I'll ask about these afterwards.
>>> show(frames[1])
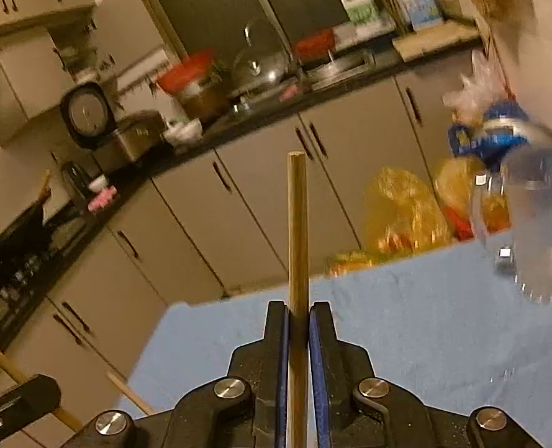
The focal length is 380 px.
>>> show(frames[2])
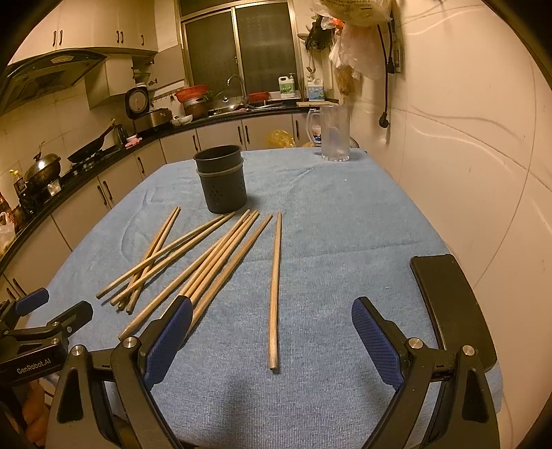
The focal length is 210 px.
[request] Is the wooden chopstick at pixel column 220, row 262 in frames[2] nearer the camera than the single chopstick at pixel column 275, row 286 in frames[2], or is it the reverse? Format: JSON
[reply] {"result": "single chopstick"}
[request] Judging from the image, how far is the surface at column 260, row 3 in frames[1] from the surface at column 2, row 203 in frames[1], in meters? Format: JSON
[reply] {"result_m": 1.53}
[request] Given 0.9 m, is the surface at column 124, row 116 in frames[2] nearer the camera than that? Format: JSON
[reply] {"result": false}
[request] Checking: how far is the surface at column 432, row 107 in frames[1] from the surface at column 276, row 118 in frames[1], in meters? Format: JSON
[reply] {"result_m": 0.55}
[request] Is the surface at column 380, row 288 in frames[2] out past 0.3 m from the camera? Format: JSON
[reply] {"result": false}
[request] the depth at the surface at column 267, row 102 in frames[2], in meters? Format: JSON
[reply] {"result_m": 1.65}
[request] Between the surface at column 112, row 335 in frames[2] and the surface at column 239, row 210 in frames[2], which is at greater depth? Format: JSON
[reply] {"result": "surface at column 239, row 210 in frames[2]"}
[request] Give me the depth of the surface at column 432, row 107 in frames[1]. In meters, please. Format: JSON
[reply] {"result_m": 1.18}
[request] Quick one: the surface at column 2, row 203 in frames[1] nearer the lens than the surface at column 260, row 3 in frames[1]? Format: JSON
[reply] {"result": true}
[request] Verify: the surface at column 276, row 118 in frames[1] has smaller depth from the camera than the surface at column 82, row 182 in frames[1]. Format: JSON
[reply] {"result": true}
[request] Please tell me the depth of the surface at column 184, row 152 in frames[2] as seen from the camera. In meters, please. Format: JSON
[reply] {"result_m": 1.49}
